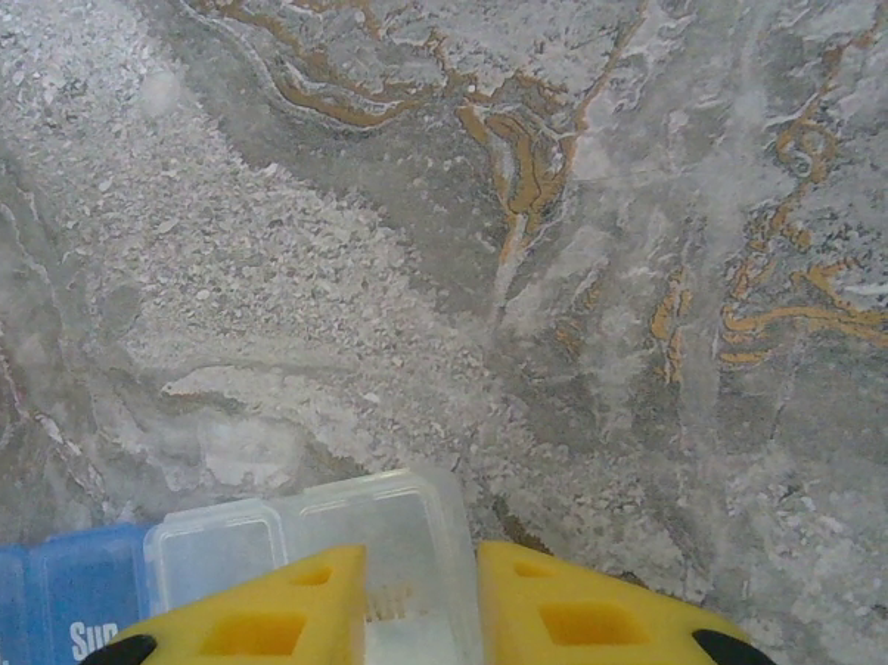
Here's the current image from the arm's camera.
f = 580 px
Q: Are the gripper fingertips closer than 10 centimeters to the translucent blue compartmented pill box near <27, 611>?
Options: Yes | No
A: Yes
